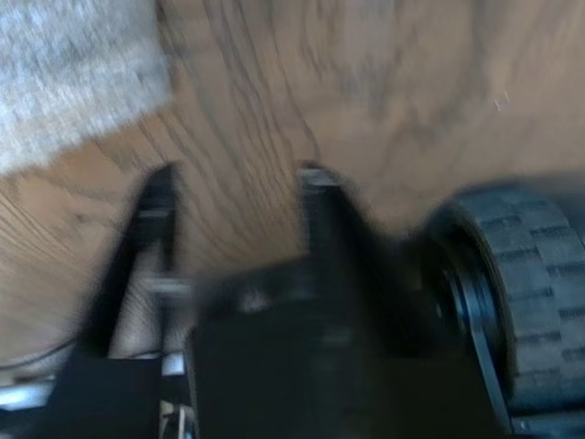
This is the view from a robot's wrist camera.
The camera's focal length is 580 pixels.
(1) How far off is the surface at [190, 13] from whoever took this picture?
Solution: 21.1 cm
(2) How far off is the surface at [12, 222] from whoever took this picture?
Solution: 34.6 cm
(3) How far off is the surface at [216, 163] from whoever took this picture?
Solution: 32.7 cm
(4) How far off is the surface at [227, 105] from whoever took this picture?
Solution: 27.7 cm
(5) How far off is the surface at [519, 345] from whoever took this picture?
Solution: 33.3 cm
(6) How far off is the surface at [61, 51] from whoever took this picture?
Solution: 18.4 cm
